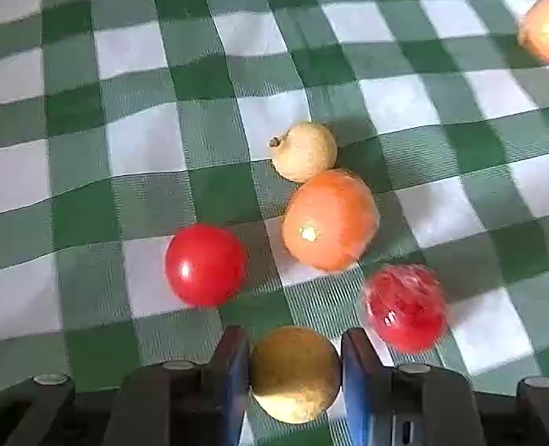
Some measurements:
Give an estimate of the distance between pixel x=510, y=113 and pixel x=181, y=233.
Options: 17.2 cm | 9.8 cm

17.2 cm

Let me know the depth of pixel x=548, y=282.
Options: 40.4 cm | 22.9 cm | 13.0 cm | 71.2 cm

22.9 cm

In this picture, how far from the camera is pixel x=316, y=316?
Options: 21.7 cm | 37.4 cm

21.7 cm

